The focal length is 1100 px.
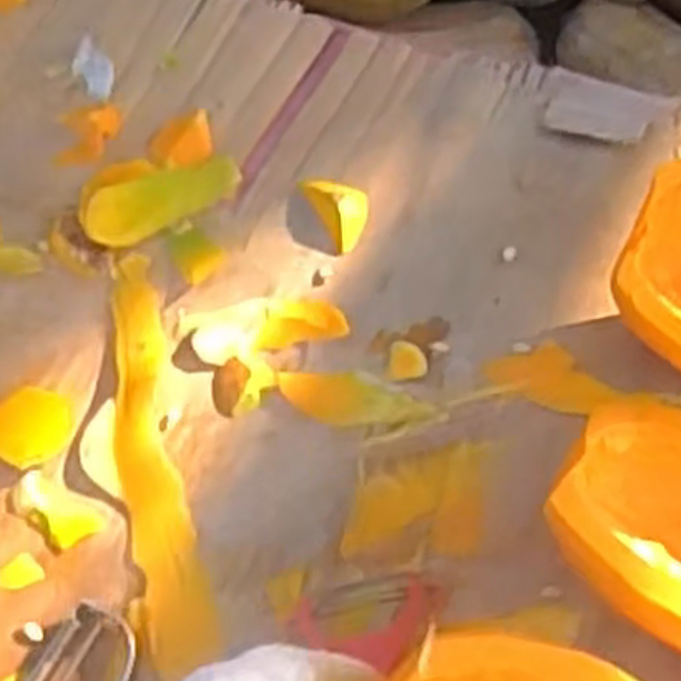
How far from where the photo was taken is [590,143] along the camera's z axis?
65.2cm

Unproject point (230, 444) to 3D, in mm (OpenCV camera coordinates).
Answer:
(-57, 55, 612)

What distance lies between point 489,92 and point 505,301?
146 mm

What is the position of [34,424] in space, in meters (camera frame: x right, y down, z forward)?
(-0.160, 0.043, 0.625)

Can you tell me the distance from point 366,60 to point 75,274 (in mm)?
220

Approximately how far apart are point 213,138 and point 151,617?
29.2 cm

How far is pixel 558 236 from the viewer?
0.630 m

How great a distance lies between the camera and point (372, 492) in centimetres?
58.2

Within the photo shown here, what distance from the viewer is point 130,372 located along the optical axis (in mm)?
632

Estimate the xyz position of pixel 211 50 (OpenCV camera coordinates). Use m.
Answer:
(-0.082, -0.189, 0.729)

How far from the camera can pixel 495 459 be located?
57.8 centimetres

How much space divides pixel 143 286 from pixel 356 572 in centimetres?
21.1

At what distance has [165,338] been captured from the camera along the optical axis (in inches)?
25.25

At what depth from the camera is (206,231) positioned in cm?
66.8

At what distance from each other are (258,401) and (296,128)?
18.2 cm

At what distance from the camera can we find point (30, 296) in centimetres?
66.4

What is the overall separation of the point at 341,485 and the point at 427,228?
0.162 m

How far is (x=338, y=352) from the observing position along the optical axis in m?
0.621
